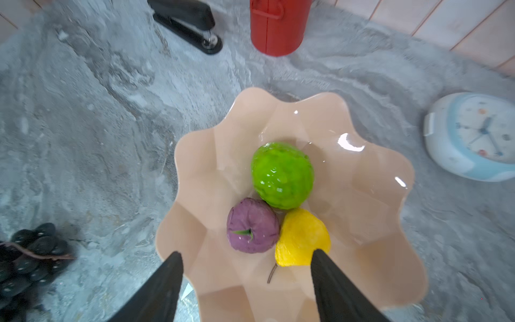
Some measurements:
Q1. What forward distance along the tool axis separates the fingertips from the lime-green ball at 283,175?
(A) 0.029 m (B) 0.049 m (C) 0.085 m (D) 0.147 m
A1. C

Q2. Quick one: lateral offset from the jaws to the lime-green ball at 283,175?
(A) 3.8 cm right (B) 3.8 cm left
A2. A

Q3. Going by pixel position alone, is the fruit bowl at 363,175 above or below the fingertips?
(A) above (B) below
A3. A

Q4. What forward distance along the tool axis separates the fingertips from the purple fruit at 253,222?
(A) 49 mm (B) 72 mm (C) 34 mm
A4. B

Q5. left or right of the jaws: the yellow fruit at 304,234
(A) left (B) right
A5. B

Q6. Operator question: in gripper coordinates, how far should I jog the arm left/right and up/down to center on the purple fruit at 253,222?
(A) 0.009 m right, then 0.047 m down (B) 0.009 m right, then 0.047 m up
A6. A

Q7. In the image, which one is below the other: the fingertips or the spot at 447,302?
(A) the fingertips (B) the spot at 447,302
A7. B

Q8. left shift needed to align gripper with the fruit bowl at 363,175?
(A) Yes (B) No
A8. B

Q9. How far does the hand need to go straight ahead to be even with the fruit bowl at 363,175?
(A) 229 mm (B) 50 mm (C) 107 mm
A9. C

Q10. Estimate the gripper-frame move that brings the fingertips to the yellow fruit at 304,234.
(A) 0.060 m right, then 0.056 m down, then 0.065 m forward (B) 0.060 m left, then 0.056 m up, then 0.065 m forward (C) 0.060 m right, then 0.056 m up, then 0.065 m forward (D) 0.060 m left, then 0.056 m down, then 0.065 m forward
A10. A

